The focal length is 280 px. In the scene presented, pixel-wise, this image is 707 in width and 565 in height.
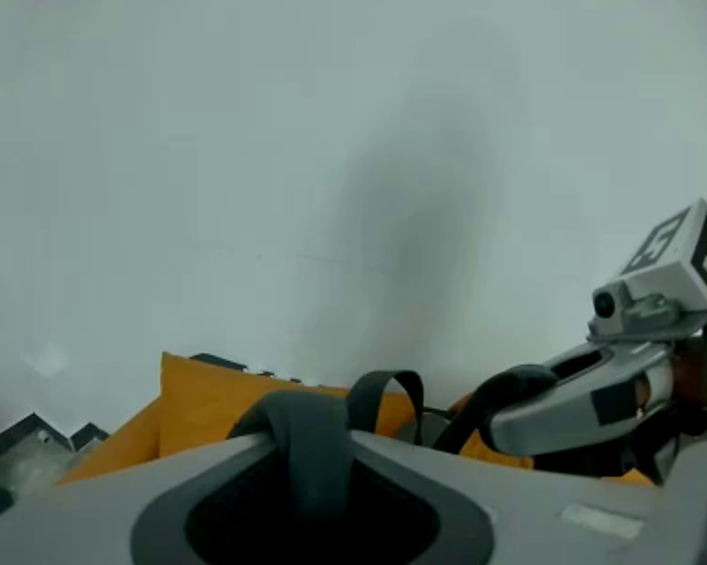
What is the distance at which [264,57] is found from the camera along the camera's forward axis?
1.619ft

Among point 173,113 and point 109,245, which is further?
point 109,245

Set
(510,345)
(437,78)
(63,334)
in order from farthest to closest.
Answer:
1. (63,334)
2. (510,345)
3. (437,78)

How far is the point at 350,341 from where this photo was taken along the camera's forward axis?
0.614 meters

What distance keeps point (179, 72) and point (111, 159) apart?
29.4 centimetres

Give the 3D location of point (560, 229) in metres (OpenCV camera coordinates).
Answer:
(0.441, -0.116, 0.532)

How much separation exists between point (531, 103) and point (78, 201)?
1176 mm

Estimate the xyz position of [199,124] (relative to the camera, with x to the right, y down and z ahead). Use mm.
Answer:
(-336, -369, 528)

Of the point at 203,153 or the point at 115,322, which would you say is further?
the point at 115,322

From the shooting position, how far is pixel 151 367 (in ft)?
2.225

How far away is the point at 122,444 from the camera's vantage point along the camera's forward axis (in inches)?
16.37

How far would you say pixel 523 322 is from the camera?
576 mm

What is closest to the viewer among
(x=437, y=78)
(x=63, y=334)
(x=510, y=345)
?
(x=437, y=78)

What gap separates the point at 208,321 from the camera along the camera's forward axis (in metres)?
0.629

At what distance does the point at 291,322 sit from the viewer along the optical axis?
2.016 feet

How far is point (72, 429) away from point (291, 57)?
60.49 inches

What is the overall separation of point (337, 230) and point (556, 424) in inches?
19.87

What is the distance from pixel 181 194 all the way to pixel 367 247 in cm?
45.0

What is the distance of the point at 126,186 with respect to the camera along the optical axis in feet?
1.846

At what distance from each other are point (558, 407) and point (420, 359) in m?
0.518

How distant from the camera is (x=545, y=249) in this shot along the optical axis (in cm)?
54.3

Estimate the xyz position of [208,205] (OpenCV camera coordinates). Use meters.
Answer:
(-0.323, -0.181, 0.568)

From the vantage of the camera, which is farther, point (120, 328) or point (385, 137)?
point (120, 328)
